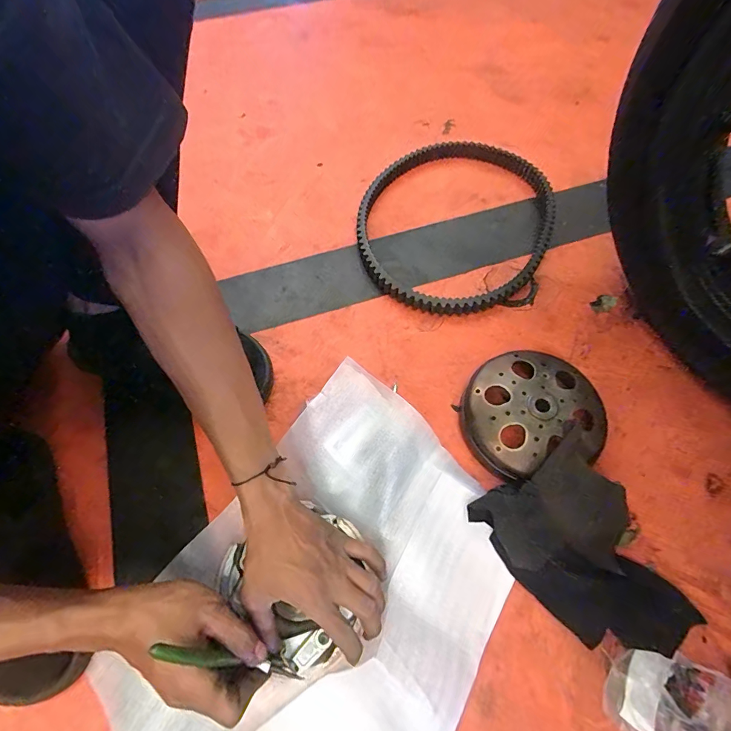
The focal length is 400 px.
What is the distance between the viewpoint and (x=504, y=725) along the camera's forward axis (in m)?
0.356

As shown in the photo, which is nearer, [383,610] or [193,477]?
[383,610]

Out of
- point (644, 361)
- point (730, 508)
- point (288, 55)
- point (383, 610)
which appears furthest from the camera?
point (288, 55)

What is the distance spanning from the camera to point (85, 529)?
0.425 metres

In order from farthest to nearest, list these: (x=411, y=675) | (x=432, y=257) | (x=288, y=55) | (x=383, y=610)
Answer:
(x=288, y=55), (x=432, y=257), (x=383, y=610), (x=411, y=675)

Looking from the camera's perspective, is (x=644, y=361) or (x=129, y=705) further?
(x=644, y=361)

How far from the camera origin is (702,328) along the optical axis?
0.481 metres

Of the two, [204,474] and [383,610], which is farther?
[204,474]

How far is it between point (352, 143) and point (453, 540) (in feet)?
2.175

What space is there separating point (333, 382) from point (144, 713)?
33.8cm

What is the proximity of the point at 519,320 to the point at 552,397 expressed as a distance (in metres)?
0.139

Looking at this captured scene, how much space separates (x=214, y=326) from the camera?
308 mm

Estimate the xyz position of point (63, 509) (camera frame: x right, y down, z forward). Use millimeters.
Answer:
(-326, 155, 428)

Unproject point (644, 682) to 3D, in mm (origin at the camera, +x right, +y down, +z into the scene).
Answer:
(250, 285, 357)

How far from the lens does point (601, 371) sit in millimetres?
510

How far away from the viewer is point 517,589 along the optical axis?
1.317 feet

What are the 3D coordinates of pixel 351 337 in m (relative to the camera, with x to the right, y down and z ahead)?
(-0.019, -0.037, 0.532)

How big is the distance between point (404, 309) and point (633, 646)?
16.75 inches

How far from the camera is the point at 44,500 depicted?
1.388ft

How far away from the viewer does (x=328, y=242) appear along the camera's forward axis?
60.5cm

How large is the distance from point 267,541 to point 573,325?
0.467 metres

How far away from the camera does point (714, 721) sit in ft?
1.132

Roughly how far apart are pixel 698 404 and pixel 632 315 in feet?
0.448
